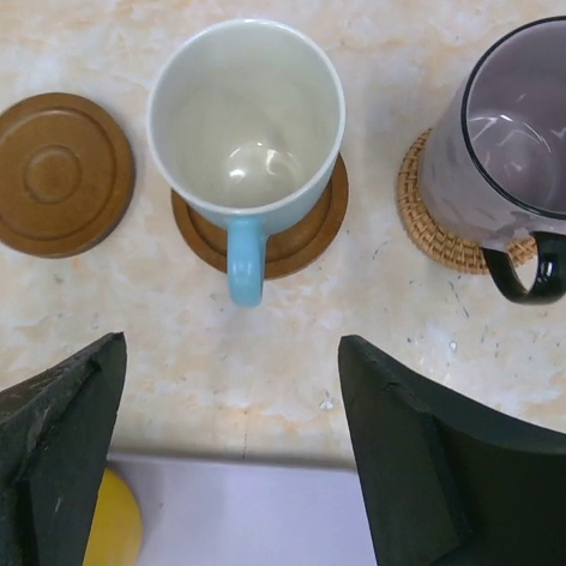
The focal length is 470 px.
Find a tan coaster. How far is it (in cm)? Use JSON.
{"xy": [54, 173], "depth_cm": 30.7}
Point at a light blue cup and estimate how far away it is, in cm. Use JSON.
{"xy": [248, 107], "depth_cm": 25.0}
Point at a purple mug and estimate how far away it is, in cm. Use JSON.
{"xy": [525, 155], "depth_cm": 27.4}
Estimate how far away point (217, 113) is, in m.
0.245
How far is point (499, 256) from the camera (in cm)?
25.3
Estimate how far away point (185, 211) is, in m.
0.293
